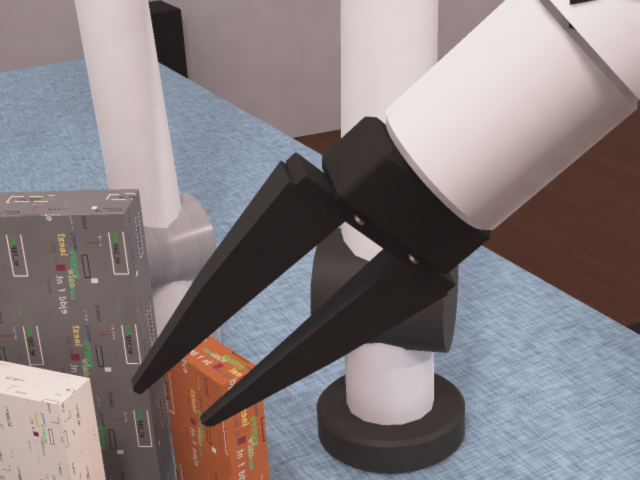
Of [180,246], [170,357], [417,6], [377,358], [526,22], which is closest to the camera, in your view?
[526,22]

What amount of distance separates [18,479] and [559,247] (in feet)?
8.578

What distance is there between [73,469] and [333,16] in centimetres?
356.5

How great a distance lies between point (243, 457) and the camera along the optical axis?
852mm

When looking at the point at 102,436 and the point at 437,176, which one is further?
the point at 102,436

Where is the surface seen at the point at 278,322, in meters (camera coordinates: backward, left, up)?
(-1.249, 0.047, -0.094)

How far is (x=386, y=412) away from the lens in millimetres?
980

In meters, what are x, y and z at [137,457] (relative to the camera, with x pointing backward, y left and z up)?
(-0.907, 0.152, -0.181)

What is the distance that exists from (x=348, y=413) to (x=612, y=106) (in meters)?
0.661

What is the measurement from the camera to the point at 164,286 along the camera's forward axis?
3.717 feet

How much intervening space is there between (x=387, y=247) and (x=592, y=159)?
3.638 metres

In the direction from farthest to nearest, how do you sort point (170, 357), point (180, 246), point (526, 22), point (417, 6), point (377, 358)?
point (180, 246), point (377, 358), point (417, 6), point (170, 357), point (526, 22)

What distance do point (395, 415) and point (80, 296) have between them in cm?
30.8

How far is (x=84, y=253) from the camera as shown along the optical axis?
32.79 inches

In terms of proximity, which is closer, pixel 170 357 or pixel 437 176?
pixel 437 176

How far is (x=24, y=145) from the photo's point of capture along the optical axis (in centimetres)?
188.9

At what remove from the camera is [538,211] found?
138.51 inches

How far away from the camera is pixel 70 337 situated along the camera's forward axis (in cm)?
86.4

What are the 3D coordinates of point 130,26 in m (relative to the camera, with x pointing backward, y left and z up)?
(-1.047, 0.181, 0.204)

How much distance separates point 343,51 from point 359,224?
0.515 metres

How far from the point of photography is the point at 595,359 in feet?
3.736

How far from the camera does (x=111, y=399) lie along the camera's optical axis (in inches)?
34.86
